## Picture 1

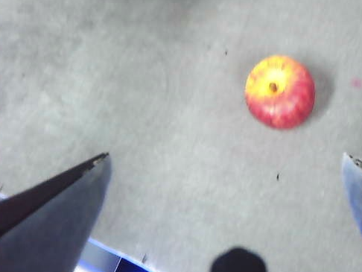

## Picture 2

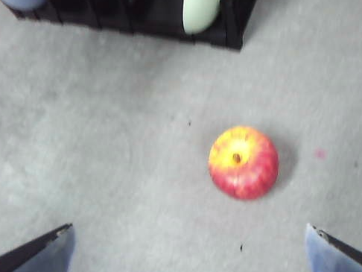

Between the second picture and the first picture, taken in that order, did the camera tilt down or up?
down
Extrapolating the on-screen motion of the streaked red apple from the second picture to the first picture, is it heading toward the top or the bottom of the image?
the top
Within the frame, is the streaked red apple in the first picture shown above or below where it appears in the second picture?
above
